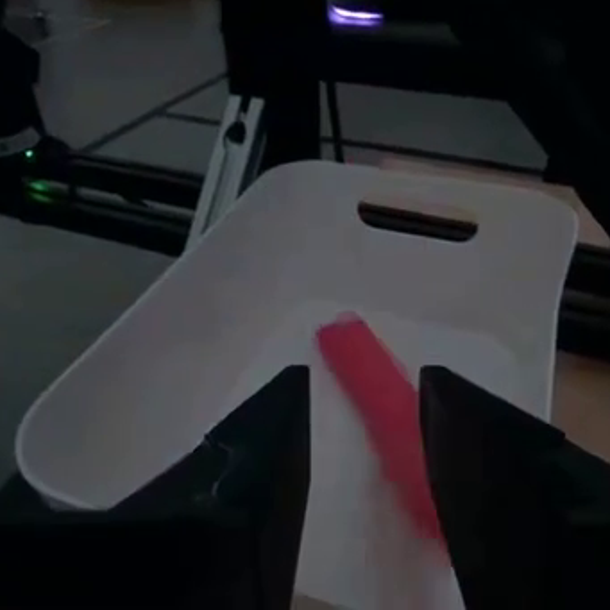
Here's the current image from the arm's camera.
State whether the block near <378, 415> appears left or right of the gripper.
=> right
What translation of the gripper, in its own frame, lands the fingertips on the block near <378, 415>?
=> 1.6 cm right, 7.6 cm down, 10.9 cm forward
